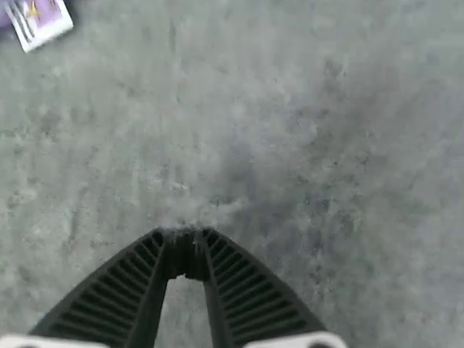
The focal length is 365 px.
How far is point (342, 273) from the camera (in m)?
0.17
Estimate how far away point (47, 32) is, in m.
0.21
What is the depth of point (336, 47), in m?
0.21
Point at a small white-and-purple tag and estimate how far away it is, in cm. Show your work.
Position in the image: (38, 13)
Opposite edges: (13, 28), (63, 1)
Span in the image = sqrt((63 - 13)^2 + (28 - 1)^2) = 57 px
Actual span ≈ 3.2 cm
Depth = focal length * actual span / span in the image = 365 * 3.2 / 57 = 20.5 cm
